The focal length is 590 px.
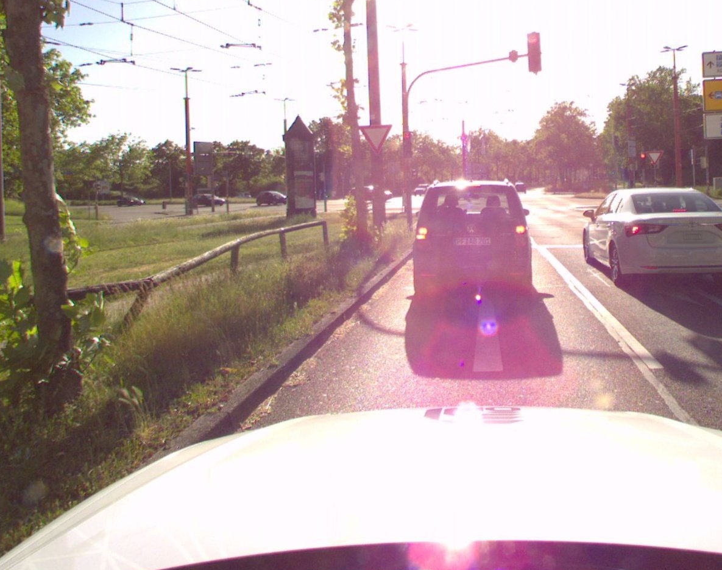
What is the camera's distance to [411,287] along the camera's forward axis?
9.12 metres

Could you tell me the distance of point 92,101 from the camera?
1309 inches

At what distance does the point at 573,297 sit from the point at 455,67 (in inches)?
440

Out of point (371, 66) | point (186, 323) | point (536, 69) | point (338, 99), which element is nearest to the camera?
point (186, 323)

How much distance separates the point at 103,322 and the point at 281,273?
4363 millimetres

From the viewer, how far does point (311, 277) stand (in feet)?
28.7

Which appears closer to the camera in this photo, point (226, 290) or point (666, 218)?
point (226, 290)

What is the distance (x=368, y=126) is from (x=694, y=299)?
30.4 ft

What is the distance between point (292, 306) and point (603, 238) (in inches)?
208

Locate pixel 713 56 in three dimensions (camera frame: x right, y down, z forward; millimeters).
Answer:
(13025, -8161, 19106)

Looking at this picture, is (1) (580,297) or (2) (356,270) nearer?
(1) (580,297)

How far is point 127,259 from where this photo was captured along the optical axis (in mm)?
14111

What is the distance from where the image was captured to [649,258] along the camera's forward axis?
7668 millimetres

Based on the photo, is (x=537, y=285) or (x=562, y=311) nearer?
(x=562, y=311)

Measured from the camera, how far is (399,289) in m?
9.03

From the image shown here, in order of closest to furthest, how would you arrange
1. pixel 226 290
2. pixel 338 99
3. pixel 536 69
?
pixel 226 290, pixel 338 99, pixel 536 69

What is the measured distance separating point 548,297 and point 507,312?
3.38 feet

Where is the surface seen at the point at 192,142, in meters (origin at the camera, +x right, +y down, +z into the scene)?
(-14.98, -12.91, 56.00)

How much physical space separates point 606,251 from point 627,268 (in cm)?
113

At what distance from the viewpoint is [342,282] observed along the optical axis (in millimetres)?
8728

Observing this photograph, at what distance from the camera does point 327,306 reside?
723cm

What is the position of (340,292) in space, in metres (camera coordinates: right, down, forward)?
(-0.22, 0.08, 8.13)

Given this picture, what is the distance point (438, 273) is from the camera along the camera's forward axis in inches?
314
